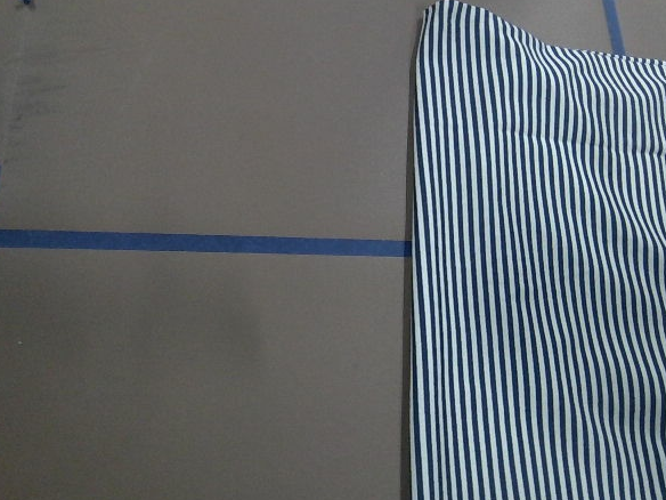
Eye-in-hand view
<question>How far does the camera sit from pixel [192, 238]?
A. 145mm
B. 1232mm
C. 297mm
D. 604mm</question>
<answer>C</answer>
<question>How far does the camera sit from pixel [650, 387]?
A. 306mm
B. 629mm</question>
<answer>A</answer>
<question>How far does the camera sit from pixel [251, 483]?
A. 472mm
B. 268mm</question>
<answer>B</answer>
